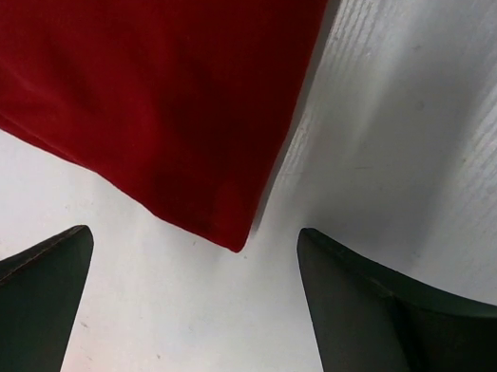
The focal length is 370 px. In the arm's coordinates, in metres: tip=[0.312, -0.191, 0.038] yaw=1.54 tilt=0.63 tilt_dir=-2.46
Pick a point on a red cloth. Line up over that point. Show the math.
Red cloth: pixel (149, 70)
Spot straight below the gripper: (211, 216)
Offset right in the image ≈ -0.022 m
Offset up in the image ≈ 0.061 m
Image right, in the arm's axes = (cos(yaw), sin(yaw)) = (cos(1.54), sin(1.54)) = (0.031, 1.000)
Image up, in the arm's axes = (-sin(yaw), cos(yaw)) = (-1.000, 0.031)
Move = offset right × image right + offset up × image up = -0.022 × (0.031, 1.000) + 0.061 × (-1.000, 0.031) = (-0.062, -0.020) m
New position = tip + move = (0.312, -0.191) + (-0.062, -0.020) = (0.250, -0.211) m
Distance to move = √((-0.062)² + (-0.020)²) = 0.065 m
Lined up to begin with (within 0.02 m)? 0.065 ≥ 0.02, so no
